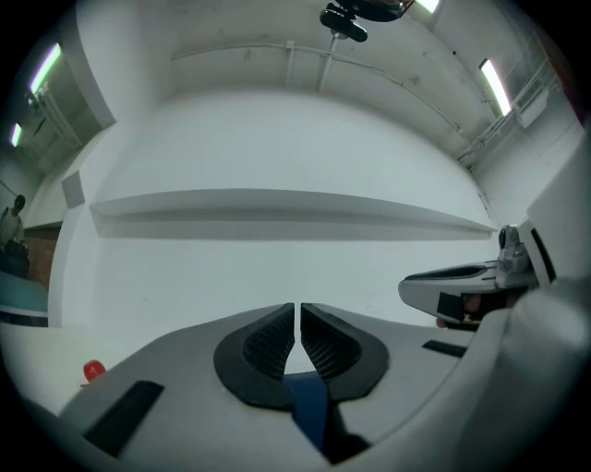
estimated depth of the spot at (263, 344) = 6.6 cm.
the spot at (193, 284) / the spot at (263, 344) distance = 58.0 cm.
distance the spot at (350, 258) to the spot at (339, 229) = 14.9 cm.
the spot at (193, 284) camera distance = 46.9 cm.
farther target (the spot at (308, 187), the spot at (350, 258)) = The spot at (350, 258).
the spot at (186, 206) range from camera = 52.7 cm.
